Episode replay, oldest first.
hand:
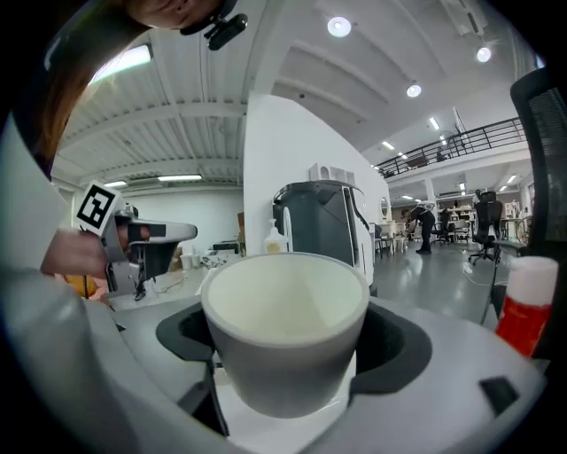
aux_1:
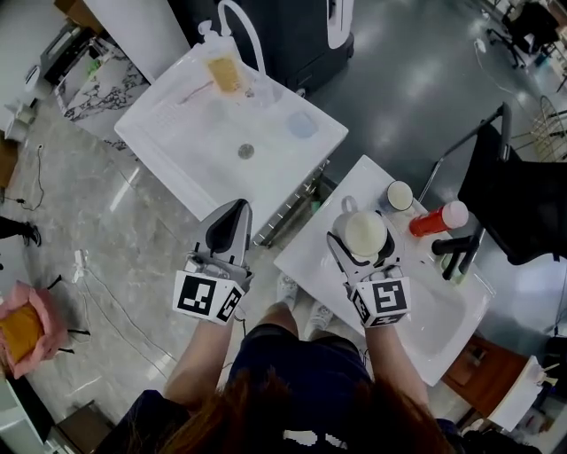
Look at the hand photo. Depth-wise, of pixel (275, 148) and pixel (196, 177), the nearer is pixel (275, 148).
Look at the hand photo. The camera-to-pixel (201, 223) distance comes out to 4.25 meters.
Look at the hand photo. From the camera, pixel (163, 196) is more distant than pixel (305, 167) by 1.23 meters.
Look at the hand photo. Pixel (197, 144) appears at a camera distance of 2.35 meters.
